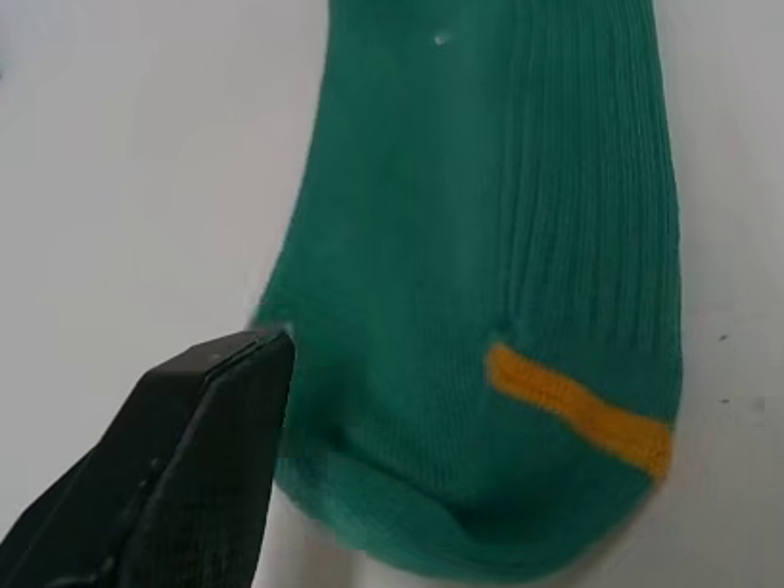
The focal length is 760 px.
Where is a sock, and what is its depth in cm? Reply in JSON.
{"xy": [474, 284], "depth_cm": 11.2}
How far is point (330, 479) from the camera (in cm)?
10.1
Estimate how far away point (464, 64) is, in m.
0.140
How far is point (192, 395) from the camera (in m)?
0.072
